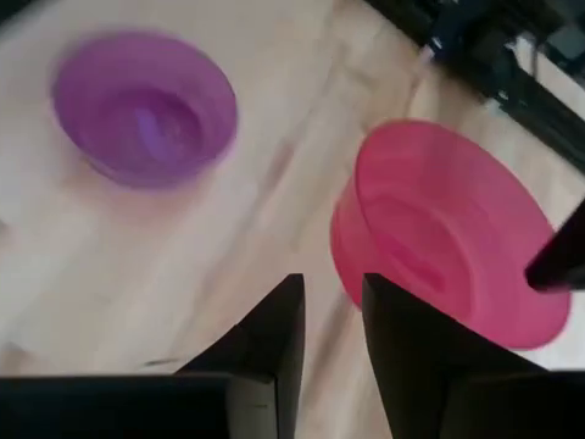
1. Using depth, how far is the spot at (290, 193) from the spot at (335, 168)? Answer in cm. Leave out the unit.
5.8
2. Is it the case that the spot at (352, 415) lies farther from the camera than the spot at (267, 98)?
Nope
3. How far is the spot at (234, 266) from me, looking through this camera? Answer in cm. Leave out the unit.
30.2
